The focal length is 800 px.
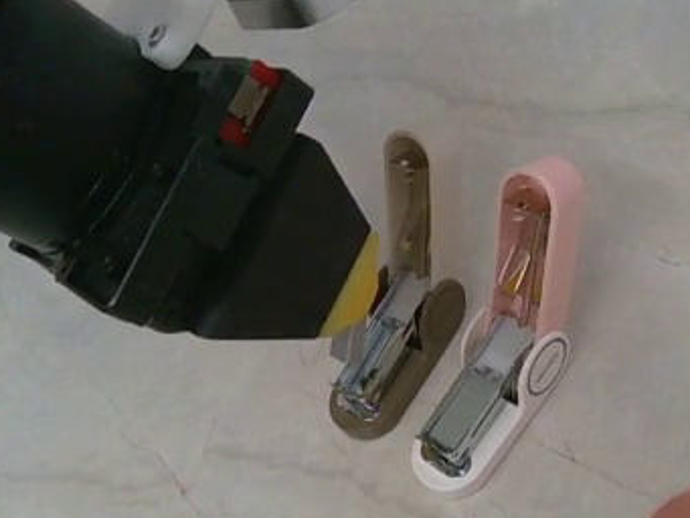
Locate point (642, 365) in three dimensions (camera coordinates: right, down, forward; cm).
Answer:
(9.9, 3.5, 25.6)

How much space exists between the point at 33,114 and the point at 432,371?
0.550 ft

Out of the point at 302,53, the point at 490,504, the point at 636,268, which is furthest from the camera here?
the point at 302,53

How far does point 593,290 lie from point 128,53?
0.176 metres

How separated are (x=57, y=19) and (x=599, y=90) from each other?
9.16 inches

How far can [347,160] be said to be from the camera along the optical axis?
1.232 feet

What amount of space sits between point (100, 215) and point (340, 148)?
0.677 feet

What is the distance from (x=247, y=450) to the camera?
30.3cm

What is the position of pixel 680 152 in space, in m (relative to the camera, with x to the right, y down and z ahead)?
(0.129, -0.041, 0.300)

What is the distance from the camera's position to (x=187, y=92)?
0.608 feet

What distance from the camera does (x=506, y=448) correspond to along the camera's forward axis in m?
0.256

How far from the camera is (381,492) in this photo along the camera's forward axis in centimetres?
26.9

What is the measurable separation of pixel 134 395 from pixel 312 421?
0.091m

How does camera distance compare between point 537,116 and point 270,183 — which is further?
point 537,116

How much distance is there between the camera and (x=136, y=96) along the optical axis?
0.187 m

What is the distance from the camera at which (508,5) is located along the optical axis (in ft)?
1.290

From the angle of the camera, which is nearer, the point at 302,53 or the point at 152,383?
the point at 152,383

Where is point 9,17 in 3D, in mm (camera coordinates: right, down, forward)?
(-67, -48, 169)

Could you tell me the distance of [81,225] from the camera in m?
0.188

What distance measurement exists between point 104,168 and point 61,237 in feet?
0.066

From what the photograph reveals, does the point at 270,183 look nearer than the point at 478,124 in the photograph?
Yes

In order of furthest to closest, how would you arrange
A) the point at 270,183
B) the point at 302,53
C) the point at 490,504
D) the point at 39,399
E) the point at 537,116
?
1. the point at 302,53
2. the point at 39,399
3. the point at 537,116
4. the point at 490,504
5. the point at 270,183

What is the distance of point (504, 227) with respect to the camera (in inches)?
9.65
